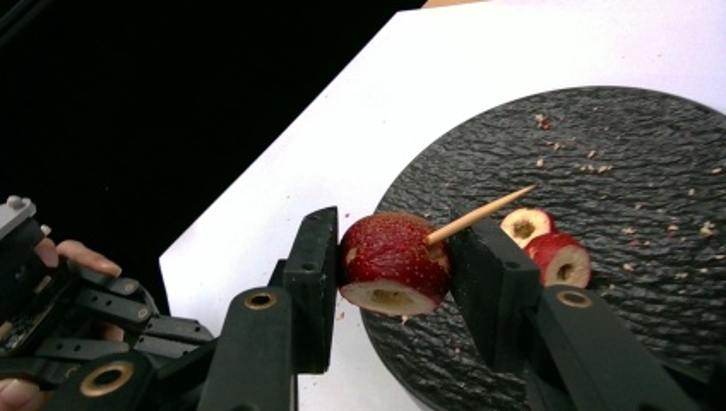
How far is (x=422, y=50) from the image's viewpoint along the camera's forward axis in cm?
44.2

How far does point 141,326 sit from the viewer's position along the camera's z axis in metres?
0.20

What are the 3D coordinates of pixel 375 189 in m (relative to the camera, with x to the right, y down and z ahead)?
(0.012, -0.014, 0.332)

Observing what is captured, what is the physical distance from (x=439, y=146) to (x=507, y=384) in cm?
17.1

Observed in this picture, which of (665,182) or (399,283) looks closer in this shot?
(399,283)

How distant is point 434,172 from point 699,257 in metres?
0.16

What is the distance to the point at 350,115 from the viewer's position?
0.45 m

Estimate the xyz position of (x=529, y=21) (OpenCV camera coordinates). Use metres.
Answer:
(0.158, -0.173, 0.348)

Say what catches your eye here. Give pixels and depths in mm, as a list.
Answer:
- black round plate [634,172]: 191 mm

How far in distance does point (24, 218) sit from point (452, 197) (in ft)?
0.79

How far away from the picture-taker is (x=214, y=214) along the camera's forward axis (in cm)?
51.1

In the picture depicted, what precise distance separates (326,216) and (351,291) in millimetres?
21

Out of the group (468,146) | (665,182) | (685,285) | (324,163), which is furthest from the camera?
(324,163)

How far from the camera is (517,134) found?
9.83 inches

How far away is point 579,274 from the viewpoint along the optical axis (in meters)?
0.17

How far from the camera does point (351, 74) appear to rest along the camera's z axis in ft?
1.72

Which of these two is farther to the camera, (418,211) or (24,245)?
(418,211)

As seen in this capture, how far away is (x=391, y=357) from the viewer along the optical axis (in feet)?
0.66
